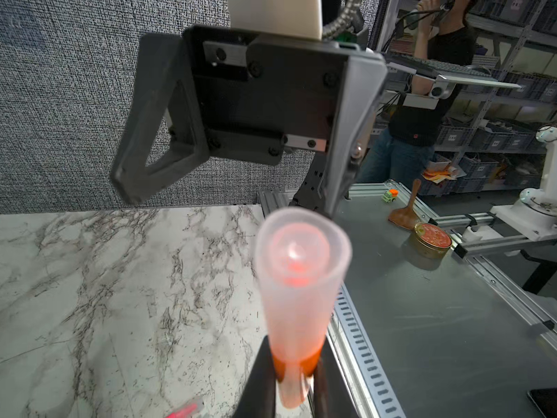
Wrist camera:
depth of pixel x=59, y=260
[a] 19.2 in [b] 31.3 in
[a] 19.2 in
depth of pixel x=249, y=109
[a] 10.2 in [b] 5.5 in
[b] 5.5 in
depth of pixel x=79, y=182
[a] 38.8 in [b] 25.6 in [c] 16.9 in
[b] 25.6 in
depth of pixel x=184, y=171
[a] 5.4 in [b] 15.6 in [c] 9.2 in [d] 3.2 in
[a] 5.4 in
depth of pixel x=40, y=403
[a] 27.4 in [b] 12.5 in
[b] 12.5 in
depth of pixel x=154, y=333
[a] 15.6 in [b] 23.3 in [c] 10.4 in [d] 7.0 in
[a] 15.6 in
